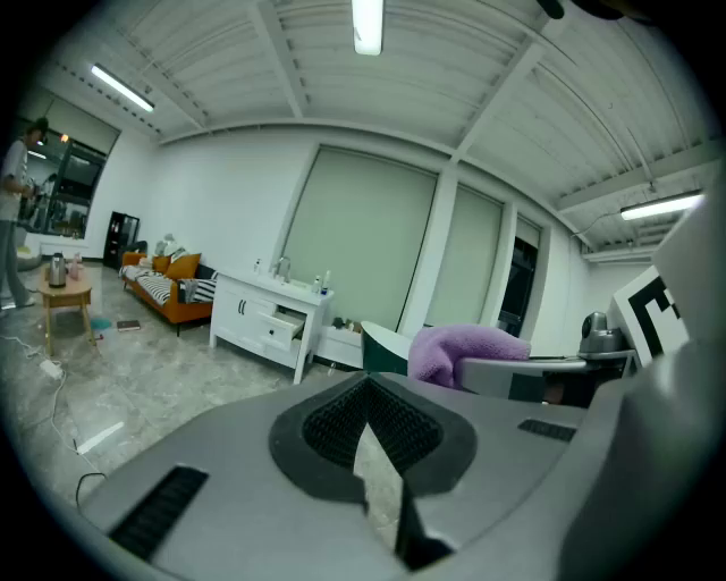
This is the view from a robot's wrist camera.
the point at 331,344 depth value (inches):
69.2
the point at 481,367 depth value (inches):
4.2
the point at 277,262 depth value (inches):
63.6
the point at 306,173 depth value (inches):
70.7
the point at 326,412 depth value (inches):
2.5
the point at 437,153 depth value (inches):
65.7
